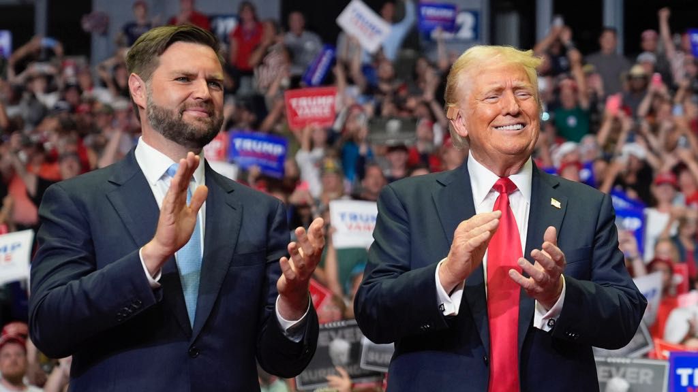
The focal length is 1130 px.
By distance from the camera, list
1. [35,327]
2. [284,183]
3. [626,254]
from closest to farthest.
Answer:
1. [35,327]
2. [626,254]
3. [284,183]

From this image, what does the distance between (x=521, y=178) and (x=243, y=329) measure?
77 cm

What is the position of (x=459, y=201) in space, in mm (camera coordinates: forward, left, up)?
(2748, -268, -12)

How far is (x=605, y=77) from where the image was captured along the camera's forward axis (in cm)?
1107

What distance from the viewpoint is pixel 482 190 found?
109 inches

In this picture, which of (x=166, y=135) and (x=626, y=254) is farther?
(x=626, y=254)

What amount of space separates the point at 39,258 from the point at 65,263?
3.7 inches

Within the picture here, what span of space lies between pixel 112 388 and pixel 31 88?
9523mm

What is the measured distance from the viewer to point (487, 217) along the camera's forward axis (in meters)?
2.41

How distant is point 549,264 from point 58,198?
3.84 feet

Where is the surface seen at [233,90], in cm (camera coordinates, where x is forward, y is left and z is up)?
(1162, 119, 109)

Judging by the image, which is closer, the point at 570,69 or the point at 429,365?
the point at 429,365

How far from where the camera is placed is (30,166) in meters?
8.95

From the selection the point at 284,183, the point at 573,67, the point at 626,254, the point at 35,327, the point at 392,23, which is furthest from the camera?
the point at 392,23

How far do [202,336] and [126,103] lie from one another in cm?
885

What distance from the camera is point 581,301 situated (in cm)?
251

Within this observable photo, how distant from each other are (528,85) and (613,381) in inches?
96.2

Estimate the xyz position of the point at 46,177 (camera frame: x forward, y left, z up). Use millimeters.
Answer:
(8578, 2302, 137)

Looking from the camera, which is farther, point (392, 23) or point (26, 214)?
point (392, 23)

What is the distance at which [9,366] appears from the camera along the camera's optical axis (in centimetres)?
620

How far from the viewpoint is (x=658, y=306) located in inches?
267

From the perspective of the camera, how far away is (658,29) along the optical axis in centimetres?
1524

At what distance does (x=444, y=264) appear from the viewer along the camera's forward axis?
8.13 feet
